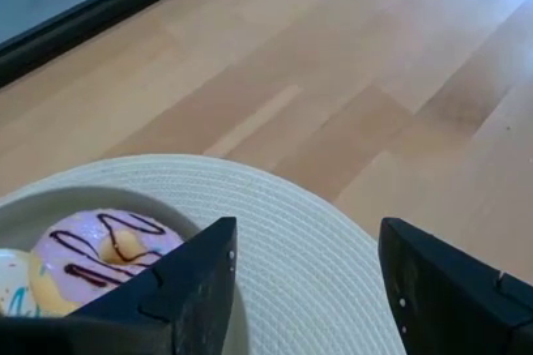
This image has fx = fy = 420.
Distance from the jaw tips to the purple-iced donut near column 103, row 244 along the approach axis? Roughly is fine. 10 centimeters
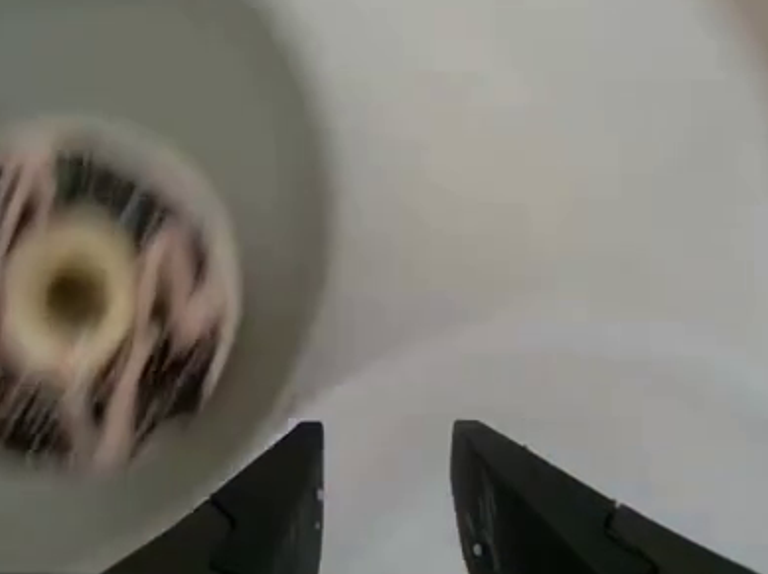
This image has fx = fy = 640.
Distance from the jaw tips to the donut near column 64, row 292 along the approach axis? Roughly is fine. 4 centimeters
